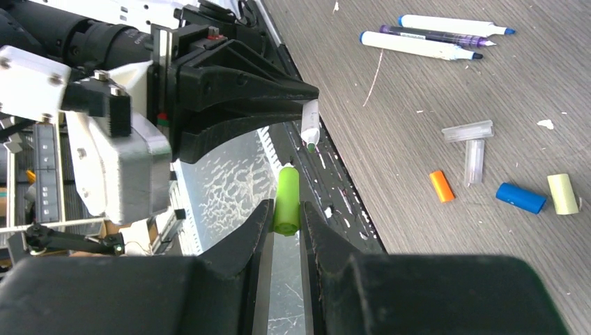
1. Please tell me whether the point at (80, 199) or the point at (184, 201) is farther from the camera.
the point at (80, 199)
2. Determine whether the point at (146, 172) is positioned farther from the camera than the point at (449, 159). Answer yes or no.
no
3. depth of the point at (295, 51)
45.6 cm
4. In this photo, does the point at (502, 132) lie less than 58 cm from the point the shot was taken from? Answer yes or no.
yes
5. Distance of the point at (452, 118) from the lens?
29.0 cm
6. Can you measure the point at (146, 172) to the point at (452, 118)?
27.7 cm
